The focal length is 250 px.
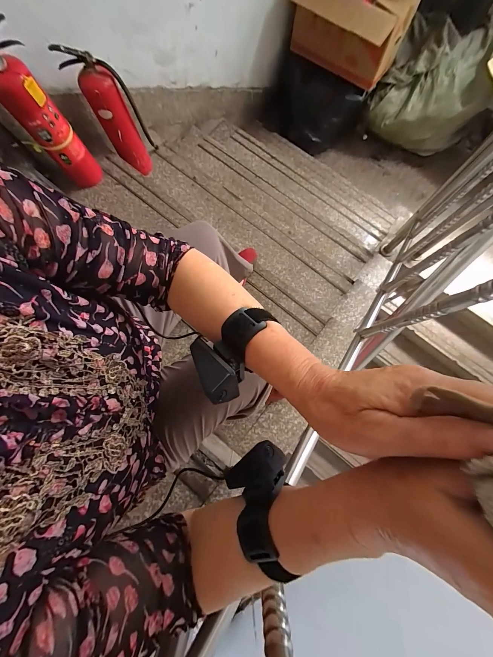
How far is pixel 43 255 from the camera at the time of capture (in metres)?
0.20

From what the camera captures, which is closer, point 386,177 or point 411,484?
point 411,484

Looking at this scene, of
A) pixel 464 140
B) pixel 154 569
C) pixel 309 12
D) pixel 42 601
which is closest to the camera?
pixel 42 601

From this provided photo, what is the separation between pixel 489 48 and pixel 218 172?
191.6 centimetres

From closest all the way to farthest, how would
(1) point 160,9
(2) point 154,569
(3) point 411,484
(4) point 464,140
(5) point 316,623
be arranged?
(3) point 411,484, (2) point 154,569, (5) point 316,623, (1) point 160,9, (4) point 464,140

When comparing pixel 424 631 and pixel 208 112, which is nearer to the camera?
pixel 424 631

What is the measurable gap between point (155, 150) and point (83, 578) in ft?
4.90

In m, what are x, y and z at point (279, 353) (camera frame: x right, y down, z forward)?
(0.027, 0.021, 0.210)

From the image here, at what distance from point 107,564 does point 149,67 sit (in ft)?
4.91

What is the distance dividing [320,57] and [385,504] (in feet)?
7.51

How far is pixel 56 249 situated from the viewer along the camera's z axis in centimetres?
20.7

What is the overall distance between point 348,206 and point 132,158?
1.24 metres

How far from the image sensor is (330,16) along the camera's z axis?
1.34 metres

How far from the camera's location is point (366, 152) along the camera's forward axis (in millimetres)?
2063

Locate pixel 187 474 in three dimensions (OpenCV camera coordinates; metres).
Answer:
(-0.137, 0.341, 0.589)

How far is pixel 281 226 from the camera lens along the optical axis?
1218 millimetres

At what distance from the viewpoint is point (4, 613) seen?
0.499 ft

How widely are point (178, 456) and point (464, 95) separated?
2.63 m

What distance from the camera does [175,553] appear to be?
24.3 centimetres

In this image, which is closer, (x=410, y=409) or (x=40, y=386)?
(x=410, y=409)

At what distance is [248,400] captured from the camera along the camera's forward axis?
37.7cm

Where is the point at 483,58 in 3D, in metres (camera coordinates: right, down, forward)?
(1.505, -1.721, 1.609)

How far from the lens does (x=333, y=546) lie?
175mm
